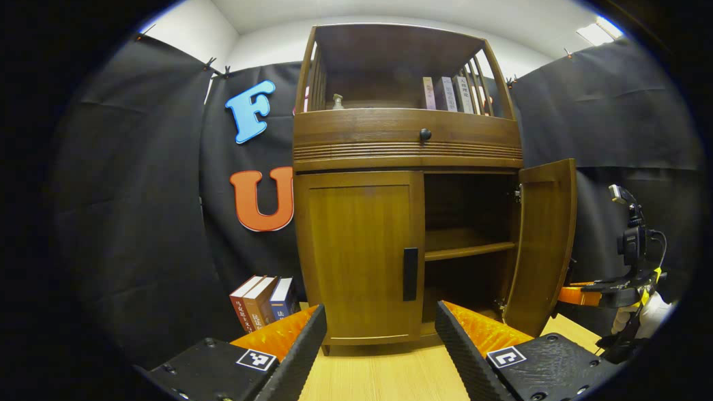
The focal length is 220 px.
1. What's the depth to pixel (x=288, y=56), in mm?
Close to 879 mm.
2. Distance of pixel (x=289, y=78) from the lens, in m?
0.875 m, roughly.
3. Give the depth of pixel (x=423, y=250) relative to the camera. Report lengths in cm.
Somewhere near 45.4 cm.
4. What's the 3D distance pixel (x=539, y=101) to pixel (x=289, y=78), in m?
They're about 1.350 m apart.
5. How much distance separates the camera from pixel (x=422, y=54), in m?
Approximately 0.574 m.
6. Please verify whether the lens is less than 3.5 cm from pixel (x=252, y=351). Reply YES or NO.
NO
